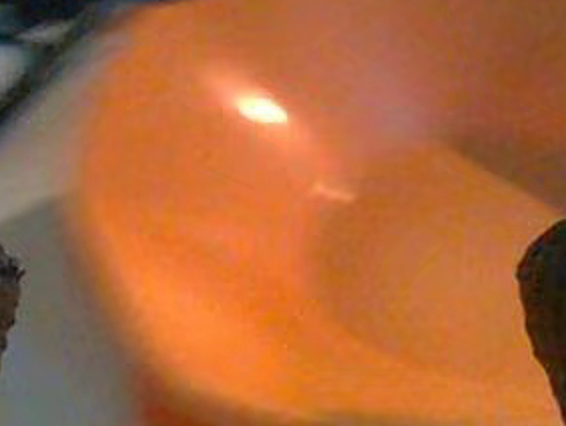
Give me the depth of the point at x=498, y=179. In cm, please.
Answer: 25.0
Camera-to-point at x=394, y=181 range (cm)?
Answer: 25.7
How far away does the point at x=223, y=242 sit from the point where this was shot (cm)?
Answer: 22.7
